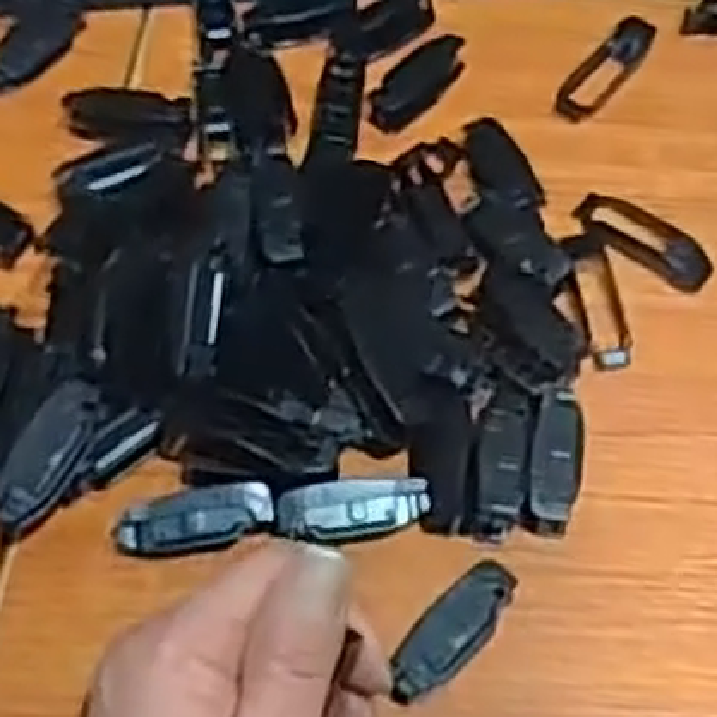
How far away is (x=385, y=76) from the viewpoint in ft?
1.717

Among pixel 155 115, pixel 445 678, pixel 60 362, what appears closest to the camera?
pixel 445 678

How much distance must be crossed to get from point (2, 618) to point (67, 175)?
0.163 metres

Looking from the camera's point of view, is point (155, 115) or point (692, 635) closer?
point (692, 635)

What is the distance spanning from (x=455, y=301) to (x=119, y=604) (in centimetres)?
15.2

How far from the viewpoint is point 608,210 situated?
49.5 cm

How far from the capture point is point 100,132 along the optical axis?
1.676 feet

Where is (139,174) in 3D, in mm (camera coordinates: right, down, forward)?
(-81, -69, 489)

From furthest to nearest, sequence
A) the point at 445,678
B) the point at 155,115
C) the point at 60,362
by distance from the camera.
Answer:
the point at 155,115 → the point at 60,362 → the point at 445,678

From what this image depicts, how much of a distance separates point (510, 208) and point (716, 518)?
0.137m

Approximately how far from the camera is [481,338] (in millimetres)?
459

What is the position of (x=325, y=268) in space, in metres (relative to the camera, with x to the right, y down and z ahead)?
(-0.011, -0.032, 0.454)

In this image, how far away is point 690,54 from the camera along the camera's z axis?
0.527 metres

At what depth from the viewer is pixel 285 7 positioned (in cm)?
53.8

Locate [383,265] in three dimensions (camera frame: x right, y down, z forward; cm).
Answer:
(0.9, -3.4, 46.4)

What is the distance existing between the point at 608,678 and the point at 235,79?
0.267m

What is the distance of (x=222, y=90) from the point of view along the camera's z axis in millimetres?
516

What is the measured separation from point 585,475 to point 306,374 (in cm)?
10.1

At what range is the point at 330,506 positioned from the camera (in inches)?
16.80

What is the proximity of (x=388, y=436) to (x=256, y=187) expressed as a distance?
0.103 metres

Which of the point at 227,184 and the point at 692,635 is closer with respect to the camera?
the point at 692,635

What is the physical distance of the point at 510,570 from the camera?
1.404ft
